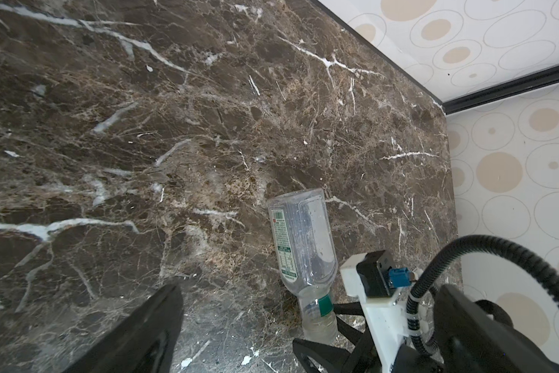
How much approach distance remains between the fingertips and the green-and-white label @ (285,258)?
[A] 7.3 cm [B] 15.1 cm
B
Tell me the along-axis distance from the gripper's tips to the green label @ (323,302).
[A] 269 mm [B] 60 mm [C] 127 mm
C
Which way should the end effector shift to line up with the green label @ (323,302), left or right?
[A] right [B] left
A
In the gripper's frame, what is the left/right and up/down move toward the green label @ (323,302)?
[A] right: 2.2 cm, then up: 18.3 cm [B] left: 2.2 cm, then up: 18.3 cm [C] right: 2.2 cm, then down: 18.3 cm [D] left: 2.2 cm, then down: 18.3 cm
C
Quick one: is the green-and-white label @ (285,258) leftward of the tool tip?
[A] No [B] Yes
B
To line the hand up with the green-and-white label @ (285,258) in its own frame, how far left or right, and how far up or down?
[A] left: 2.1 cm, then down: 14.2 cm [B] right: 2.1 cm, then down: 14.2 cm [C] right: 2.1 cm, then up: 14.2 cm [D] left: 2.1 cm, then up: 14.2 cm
A
